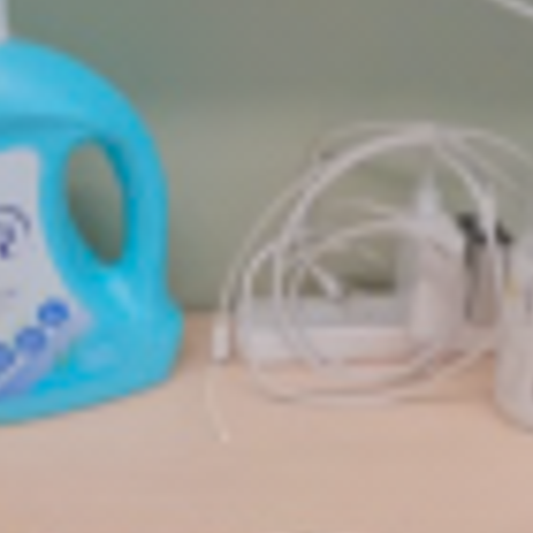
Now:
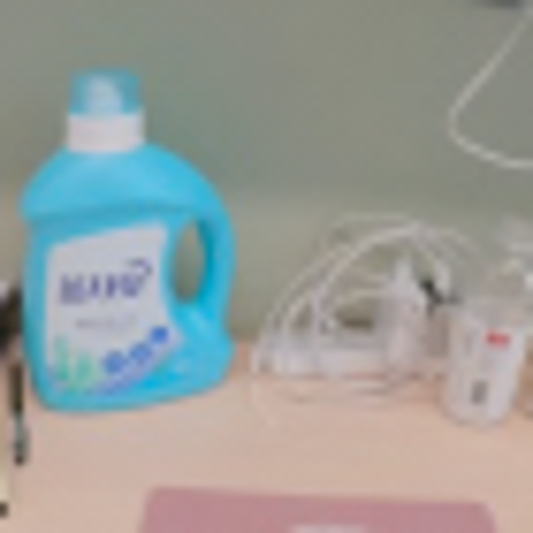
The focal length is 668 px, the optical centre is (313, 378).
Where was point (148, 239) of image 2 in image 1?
[16, 174]
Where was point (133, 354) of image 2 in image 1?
[20, 342]
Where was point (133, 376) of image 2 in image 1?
[26, 375]
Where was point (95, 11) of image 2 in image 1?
out of view
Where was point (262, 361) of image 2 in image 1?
[230, 344]
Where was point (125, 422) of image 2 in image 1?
[25, 440]
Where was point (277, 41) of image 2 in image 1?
out of view
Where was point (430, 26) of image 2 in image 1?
out of view
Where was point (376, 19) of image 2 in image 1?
out of view
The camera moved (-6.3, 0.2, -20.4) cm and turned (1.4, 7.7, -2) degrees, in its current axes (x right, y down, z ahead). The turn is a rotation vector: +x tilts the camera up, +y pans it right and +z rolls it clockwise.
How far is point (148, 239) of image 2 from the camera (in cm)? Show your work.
Same point in image 1: (16, 174)
Lens distortion: too large to triangulate
Depth by eye ≈ 49.3 cm
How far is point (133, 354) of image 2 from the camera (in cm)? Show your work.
Same point in image 1: (20, 342)
Lens distortion: too large to triangulate
Depth by eye ≈ 53.8 cm
